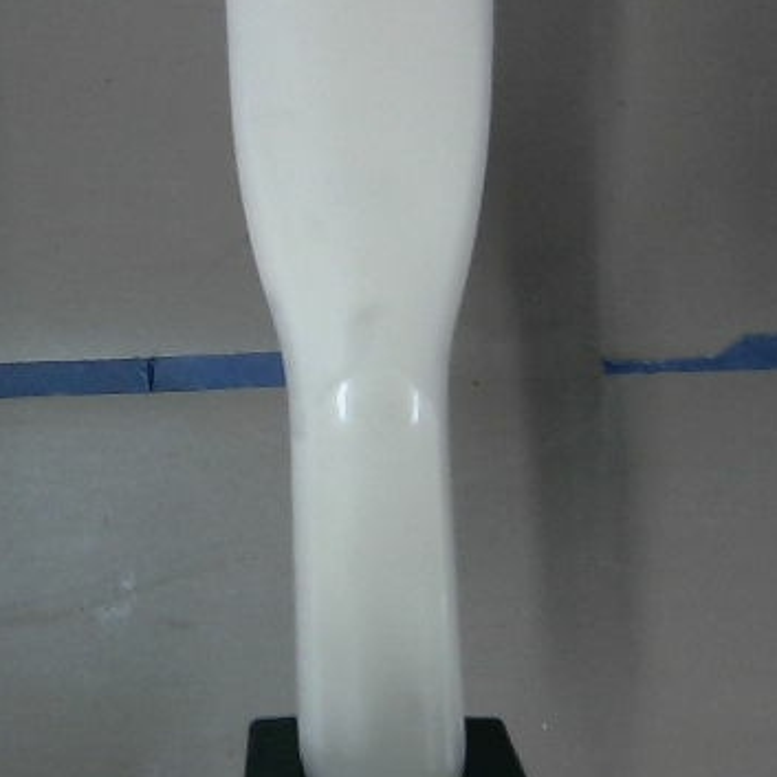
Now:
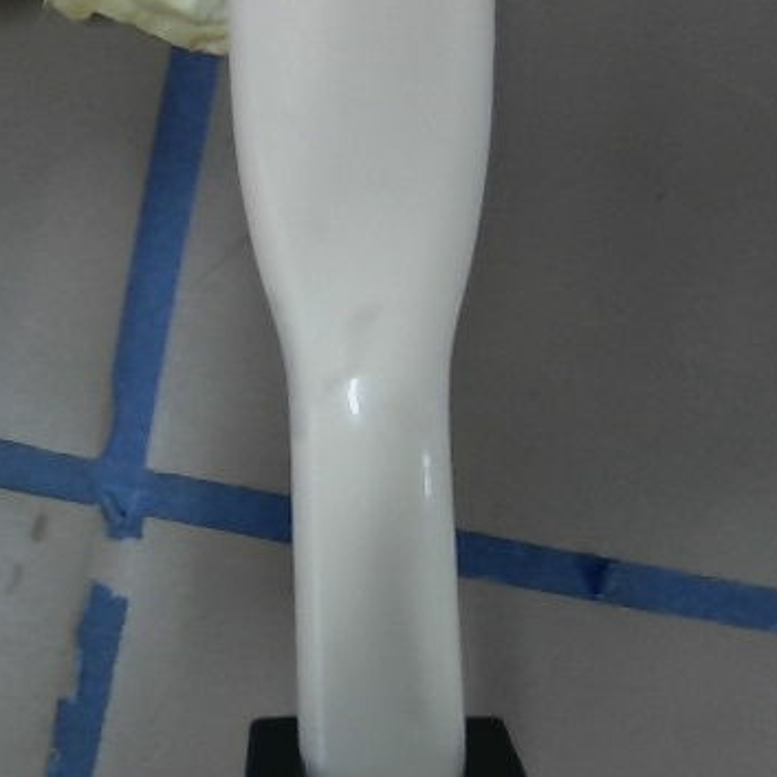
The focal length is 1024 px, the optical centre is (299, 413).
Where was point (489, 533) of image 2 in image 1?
[66, 360]
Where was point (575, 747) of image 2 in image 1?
[178, 511]
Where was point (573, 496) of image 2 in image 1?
[122, 317]
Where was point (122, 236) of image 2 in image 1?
out of view
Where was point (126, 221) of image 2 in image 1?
out of view
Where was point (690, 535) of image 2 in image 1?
[223, 327]
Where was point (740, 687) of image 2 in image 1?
hidden
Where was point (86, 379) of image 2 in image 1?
out of view
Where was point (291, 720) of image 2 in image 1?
on the gripper
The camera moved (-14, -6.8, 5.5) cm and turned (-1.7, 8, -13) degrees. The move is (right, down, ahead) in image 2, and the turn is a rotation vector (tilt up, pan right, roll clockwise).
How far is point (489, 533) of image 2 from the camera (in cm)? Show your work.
Same point in image 1: (66, 360)
Lens distortion: small
With the camera's turn undone = (66, 360) rotated by (1.7, -8, 13) degrees = (-67, 257)
Disparity in x = -67 − 489 = -556 px
Pixels from centre = -67 − 299 = -366 px
Depth = (focal length × move right − pixels from centre × move ahead) ÷ disparity = (1024 × (-14) − (-366) × 5.5) ÷ (-556) = (-14336 − (-2013)) ÷ (-556) = -12323 ÷ (-556) = 22.2 cm
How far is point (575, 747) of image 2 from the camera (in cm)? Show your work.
Same point in image 1: (178, 511)
Lens distortion: small
With the camera's turn undone = (178, 511) rotated by (1.7, -8, 13) degrees = (15, 436)
Disparity in x = 15 − 575 = -560 px
Pixels from centre = 15 − 299 = -284 px
Depth = (focal length × move right − pixels from centre × move ahead) ÷ disparity = (1024 × (-14) − (-284) × 5.5) ÷ (-560) = (-14336 − (-1562)) ÷ (-560) = -12774 ÷ (-560) = 22.8 cm
